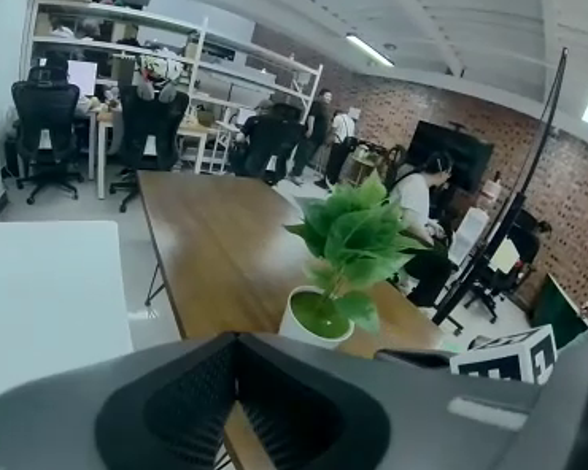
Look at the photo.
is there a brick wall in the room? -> yes, at the back and right side
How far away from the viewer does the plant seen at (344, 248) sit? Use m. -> 0.31 m
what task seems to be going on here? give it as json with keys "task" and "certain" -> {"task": "possibly approaching or handling something on the table, but no clear task is visible", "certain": false}
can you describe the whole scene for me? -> it's a wide, tilted view of a workspace with shelves, desks and black office chairs along the back and a brick wall on the right. a few people are around the room, one of them seated. in front there's a wooden table with leafy greenery in a white pot, and the dark gripper shows at the bottom.
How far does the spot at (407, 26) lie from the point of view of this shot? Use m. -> 2.95 m
